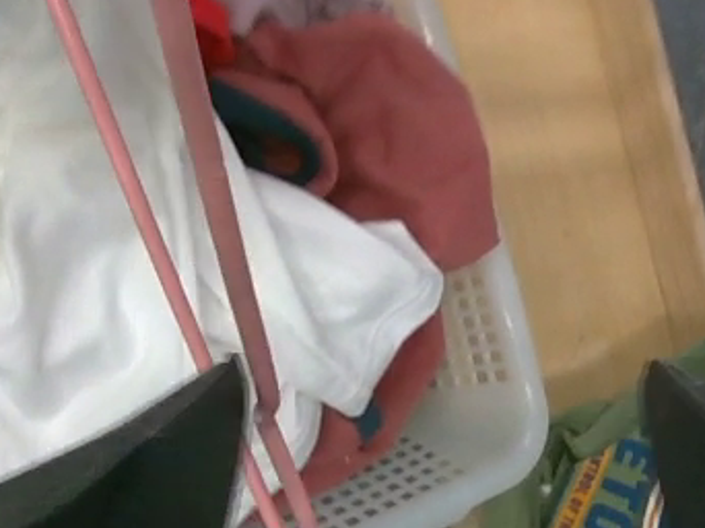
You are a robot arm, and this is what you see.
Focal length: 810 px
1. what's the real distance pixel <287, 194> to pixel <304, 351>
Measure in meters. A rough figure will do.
Roughly 0.07 meters in a straight line.
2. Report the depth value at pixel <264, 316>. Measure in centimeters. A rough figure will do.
The depth is 34 centimeters.
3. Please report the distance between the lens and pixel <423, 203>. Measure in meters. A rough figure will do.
About 0.37 meters from the camera.
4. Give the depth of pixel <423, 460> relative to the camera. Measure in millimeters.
Its depth is about 430 millimeters.
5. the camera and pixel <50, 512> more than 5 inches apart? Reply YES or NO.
NO
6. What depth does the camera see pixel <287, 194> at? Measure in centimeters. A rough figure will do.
Maybe 35 centimeters.
